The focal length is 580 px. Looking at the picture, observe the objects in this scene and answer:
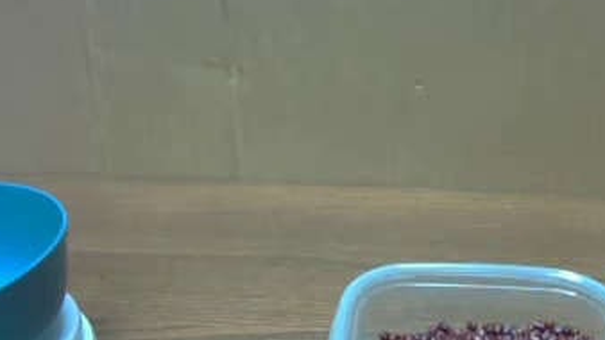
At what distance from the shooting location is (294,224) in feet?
1.825

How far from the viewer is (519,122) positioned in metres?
0.583

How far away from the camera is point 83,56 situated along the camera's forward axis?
2.109 ft

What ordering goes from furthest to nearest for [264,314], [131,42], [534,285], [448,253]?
[131,42] → [448,253] → [264,314] → [534,285]

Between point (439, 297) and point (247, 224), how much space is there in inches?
10.23

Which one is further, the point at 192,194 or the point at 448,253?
the point at 192,194

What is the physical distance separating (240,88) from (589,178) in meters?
0.384

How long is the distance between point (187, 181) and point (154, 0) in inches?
7.41

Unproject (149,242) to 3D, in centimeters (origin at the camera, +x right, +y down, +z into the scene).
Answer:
(-13.2, 6.5, 53.5)

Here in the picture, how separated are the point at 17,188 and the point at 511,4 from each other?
44.2cm

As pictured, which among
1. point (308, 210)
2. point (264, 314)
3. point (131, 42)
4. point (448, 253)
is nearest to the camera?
point (264, 314)

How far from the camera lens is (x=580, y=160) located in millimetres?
584

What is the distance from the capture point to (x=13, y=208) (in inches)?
15.52

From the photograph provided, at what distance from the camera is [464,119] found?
23.34 inches

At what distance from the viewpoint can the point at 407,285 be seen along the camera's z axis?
337 millimetres

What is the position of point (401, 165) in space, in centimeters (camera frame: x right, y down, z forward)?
(10.9, -0.5, 62.4)

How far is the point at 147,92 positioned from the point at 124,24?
0.229ft

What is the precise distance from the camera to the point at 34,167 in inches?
27.50

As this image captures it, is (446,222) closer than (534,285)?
No

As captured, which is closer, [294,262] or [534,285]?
[534,285]

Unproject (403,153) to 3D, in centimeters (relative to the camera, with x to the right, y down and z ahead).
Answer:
(11.0, -1.8, 61.8)

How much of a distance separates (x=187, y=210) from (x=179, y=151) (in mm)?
92

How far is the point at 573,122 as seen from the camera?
22.54 inches
